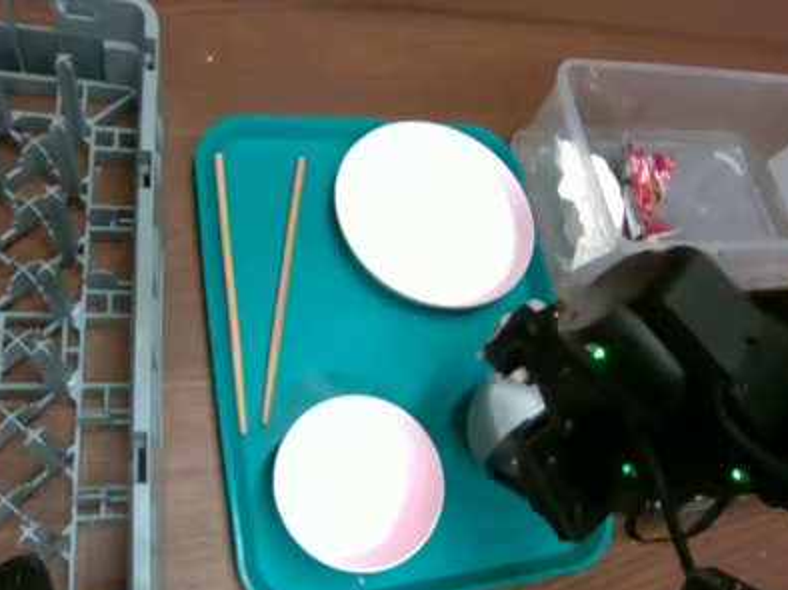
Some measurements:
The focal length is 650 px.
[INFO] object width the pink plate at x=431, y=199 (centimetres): 18.5
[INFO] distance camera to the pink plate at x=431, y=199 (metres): 0.593
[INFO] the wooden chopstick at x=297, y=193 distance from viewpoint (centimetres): 55.8
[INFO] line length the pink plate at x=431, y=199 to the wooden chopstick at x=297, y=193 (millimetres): 123
